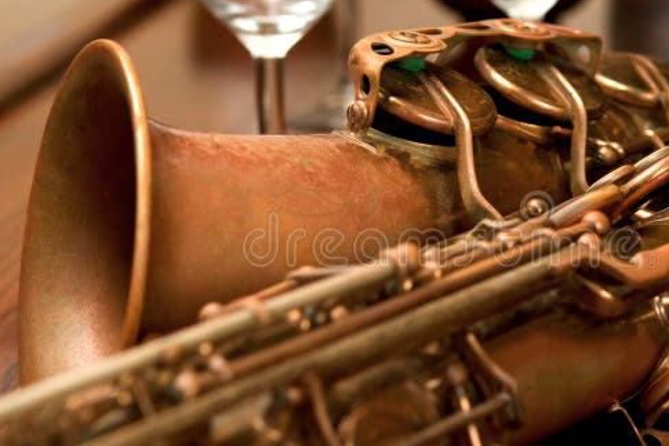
From the lens, the wine glass stem at pixel (269, 95) is about 0.862m away.
